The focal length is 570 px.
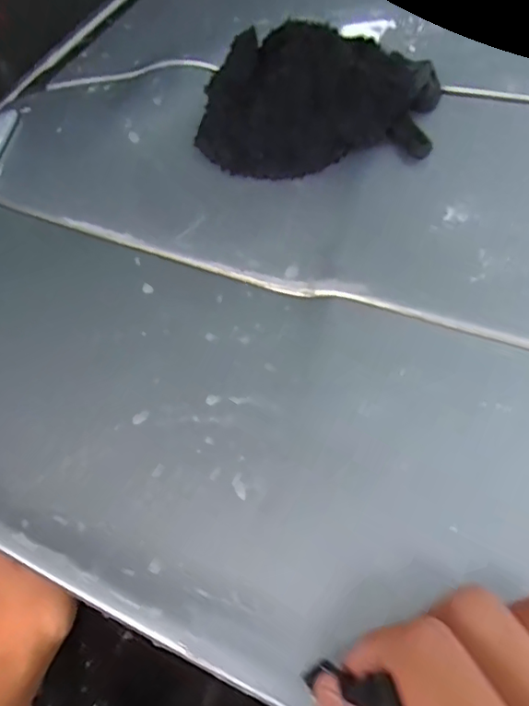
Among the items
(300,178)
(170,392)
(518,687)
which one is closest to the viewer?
(518,687)

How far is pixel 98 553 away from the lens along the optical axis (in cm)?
24.8

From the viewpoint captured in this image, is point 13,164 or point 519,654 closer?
point 519,654

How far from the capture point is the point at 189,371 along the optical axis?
292 millimetres

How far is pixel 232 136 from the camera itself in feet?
1.14

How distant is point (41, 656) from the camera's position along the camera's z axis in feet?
1.21

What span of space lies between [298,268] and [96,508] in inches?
6.42

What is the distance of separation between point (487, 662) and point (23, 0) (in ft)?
4.97

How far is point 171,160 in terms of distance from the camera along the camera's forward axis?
385 mm

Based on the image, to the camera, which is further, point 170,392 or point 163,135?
point 163,135

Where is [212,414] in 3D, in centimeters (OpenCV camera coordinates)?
(-2.6, 3.0, 27.8)

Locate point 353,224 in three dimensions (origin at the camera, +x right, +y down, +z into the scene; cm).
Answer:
(5.1, -7.3, 32.4)

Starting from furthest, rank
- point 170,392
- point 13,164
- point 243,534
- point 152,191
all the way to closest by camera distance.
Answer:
point 13,164 → point 152,191 → point 170,392 → point 243,534

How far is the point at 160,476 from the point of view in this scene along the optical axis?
0.26m

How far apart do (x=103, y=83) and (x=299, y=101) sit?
0.21 metres

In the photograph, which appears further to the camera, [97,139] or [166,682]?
[97,139]

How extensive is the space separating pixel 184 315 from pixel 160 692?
257mm

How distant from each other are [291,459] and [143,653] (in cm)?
22.1

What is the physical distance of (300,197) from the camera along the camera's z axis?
0.34 m

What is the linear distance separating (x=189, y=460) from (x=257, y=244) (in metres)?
0.14

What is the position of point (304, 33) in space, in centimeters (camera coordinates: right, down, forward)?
(2.3, -18.6, 33.0)

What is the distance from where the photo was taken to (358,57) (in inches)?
12.48

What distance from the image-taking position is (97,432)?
28.2 cm
